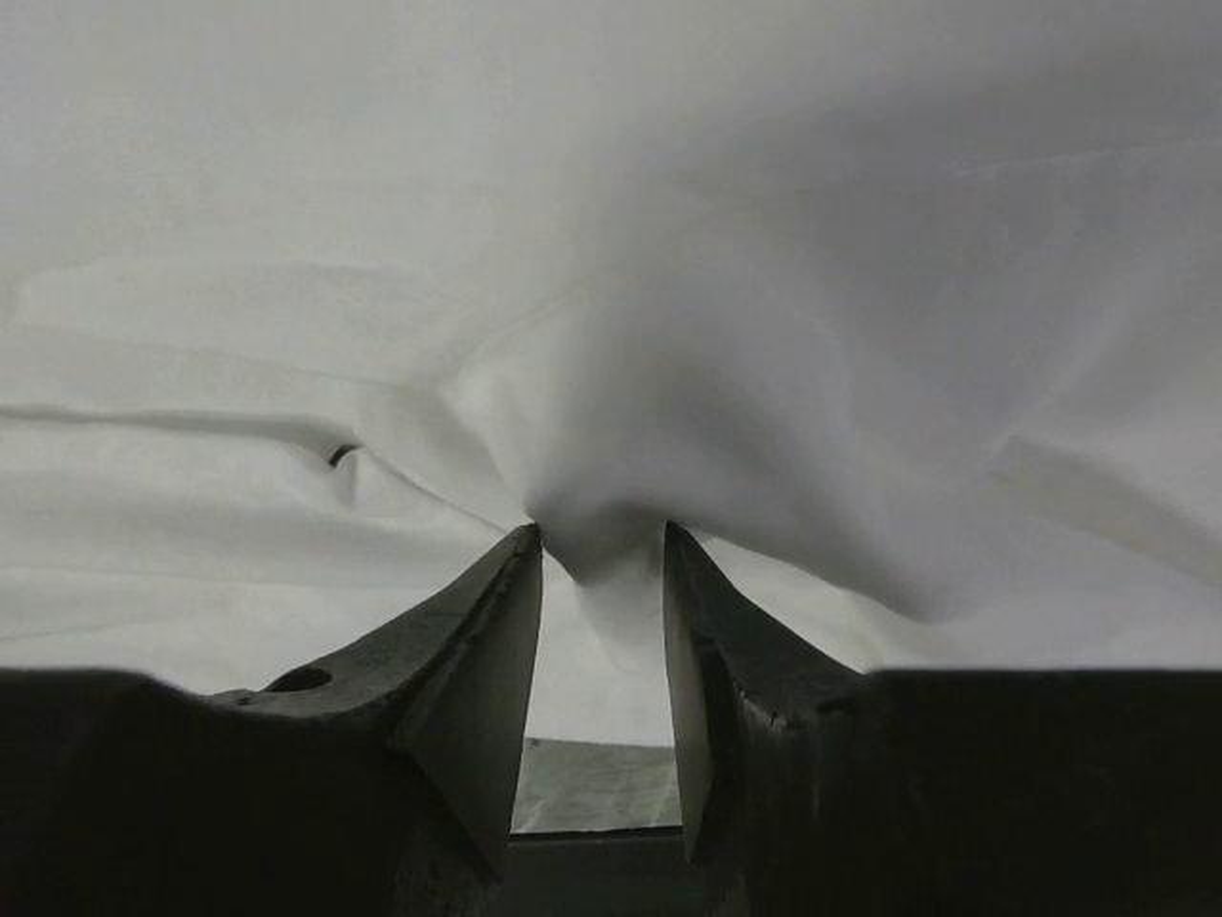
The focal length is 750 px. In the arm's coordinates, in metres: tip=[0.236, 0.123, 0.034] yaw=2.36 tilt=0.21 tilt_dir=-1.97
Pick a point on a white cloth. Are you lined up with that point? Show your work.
White cloth: pixel (837, 285)
Spot straight below the gripper: (607, 501)
Error right in the picture ≈ 0.041 m
Error up in the picture ≈ 0.047 m
Picture right, in the arm's axes = (cos(yaw), sin(yaw)) = (cos(2.36), sin(2.36)) = (-0.710, 0.704)
Picture up, in the arm's axes = (-sin(yaw), cos(yaw)) = (-0.704, -0.710)
Move = error right * picture right + error up * picture up = 0.041 * (-0.710, 0.704) + 0.047 * (-0.704, -0.710) = (-0.062, -0.005) m
Goal = tip + move = (0.236, 0.123) + (-0.062, -0.005) = (0.174, 0.118) m
Length of the move = sqrt((-0.062)^2 + (-0.005)^2) = 0.062 m
Lined up (within 0.02 m)? 0.062 >= 0.02, so no
